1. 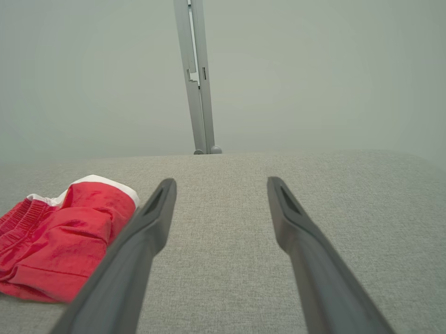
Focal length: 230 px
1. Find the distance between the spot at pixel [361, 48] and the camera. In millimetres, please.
Roughly 624 mm.
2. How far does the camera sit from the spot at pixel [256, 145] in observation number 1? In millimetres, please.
Roughly 788 mm.
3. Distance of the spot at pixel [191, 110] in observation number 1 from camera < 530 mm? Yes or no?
No.
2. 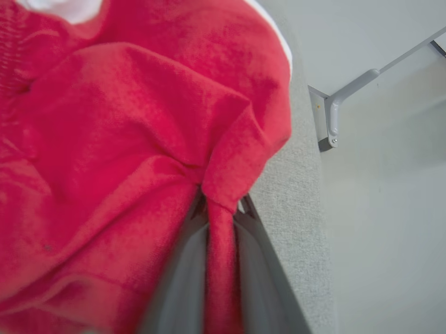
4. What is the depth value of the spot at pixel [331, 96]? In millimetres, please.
Roughly 836 mm.
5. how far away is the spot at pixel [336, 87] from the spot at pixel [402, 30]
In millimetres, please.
Roughly 245 mm.
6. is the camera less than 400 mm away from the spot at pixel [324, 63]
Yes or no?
No.
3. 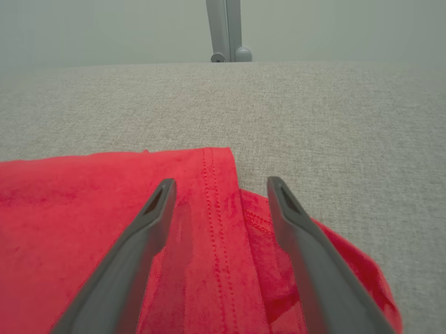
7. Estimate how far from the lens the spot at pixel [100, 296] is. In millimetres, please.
Roughly 55 mm.
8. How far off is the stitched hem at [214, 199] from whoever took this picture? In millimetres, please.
Roughly 124 mm.
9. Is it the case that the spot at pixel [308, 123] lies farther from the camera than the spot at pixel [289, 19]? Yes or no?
No.
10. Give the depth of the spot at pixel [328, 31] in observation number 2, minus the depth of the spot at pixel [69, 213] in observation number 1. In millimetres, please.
384 mm.
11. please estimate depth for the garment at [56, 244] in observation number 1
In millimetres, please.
Roughly 221 mm.
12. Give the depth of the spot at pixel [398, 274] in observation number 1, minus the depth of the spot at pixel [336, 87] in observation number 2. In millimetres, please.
-603 mm.
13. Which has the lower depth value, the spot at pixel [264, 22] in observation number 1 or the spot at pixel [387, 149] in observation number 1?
The spot at pixel [264, 22] in observation number 1.
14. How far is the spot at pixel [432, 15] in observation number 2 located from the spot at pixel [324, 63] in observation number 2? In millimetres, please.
Roughly 271 mm.
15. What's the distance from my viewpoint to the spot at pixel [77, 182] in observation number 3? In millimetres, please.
Roughly 129 mm.
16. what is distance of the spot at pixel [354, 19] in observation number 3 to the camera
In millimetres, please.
Roughly 450 mm.
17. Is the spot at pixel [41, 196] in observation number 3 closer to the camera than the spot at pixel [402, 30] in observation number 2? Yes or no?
Yes.
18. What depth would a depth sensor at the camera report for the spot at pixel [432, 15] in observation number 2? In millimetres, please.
Roughly 573 mm.
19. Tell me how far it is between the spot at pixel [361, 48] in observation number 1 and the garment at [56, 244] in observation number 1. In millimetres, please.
Roughly 783 mm.
